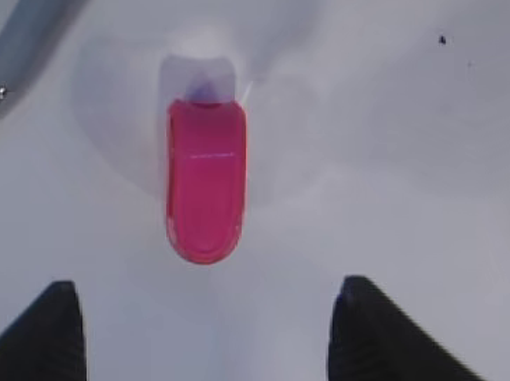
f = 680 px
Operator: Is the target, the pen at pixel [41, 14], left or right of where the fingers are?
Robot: Left.
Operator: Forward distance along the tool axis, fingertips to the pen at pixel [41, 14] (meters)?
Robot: Roughly 0.074 m.
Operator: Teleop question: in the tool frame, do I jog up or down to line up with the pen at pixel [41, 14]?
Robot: Up.
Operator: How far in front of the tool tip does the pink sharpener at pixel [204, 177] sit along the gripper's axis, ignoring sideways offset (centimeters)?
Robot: Roughly 4.9 cm.
